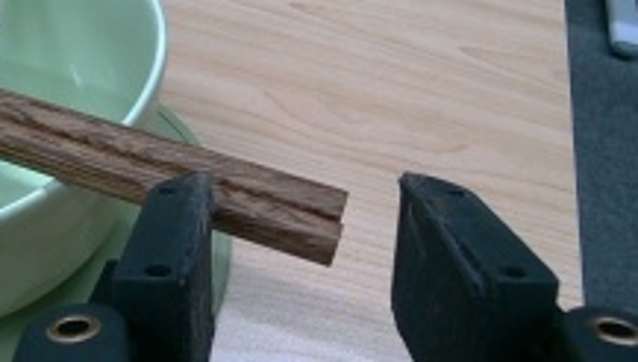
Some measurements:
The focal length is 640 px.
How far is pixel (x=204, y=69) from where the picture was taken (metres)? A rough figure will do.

Approximately 0.25 metres.

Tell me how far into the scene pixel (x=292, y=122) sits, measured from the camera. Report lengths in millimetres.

The camera is 235 millimetres from pixel (x=292, y=122).

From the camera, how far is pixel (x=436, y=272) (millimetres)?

Depth: 87 millimetres.

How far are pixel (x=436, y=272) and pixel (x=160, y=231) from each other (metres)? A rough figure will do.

Straight line: 0.04 metres.

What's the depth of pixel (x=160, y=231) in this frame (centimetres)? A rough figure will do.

Approximately 8 centimetres.

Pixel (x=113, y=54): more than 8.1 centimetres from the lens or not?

yes

